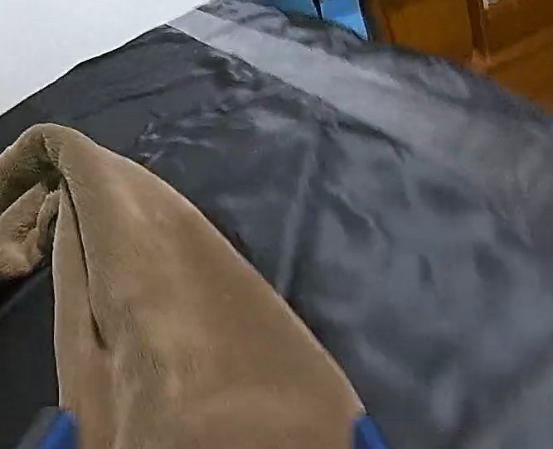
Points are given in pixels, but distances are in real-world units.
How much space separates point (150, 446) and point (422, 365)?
4.06 inches

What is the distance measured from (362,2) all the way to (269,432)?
59.71 inches

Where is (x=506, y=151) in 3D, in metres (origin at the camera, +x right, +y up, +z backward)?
(0.122, 0.040, -0.249)

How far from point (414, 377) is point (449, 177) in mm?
111

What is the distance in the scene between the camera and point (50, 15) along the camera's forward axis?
142.0 cm

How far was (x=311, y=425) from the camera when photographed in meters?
0.162

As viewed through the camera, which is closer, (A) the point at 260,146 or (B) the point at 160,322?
(B) the point at 160,322

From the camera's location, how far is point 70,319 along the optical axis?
8.98 inches

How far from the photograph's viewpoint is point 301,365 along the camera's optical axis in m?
0.182

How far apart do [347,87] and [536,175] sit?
0.506ft

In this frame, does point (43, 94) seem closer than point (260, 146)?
No

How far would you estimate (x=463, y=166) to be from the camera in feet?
0.816

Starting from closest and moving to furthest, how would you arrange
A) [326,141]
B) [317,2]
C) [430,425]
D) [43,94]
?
[430,425], [326,141], [43,94], [317,2]

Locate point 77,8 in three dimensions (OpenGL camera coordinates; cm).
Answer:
(-61.4, 71.1, -145.4)

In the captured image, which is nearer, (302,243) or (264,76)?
(302,243)

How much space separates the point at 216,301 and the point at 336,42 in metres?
0.281

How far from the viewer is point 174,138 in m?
0.369

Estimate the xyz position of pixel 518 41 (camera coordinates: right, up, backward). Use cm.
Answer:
(92.8, 70.2, -169.7)

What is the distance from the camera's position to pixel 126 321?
20.8 centimetres

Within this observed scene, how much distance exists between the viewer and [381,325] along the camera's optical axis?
195 millimetres

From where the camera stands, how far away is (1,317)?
27.1 centimetres

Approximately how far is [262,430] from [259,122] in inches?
8.96

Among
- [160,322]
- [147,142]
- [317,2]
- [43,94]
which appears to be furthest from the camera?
[317,2]
